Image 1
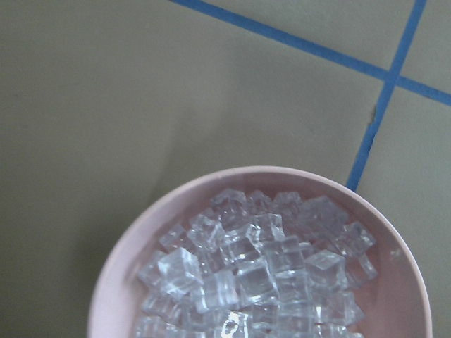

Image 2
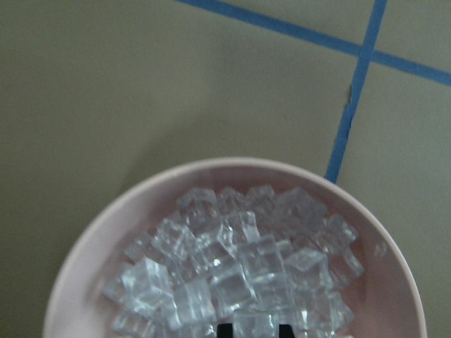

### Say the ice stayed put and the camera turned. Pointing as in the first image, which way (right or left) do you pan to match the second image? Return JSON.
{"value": "left"}

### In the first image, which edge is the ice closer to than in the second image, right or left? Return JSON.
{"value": "left"}

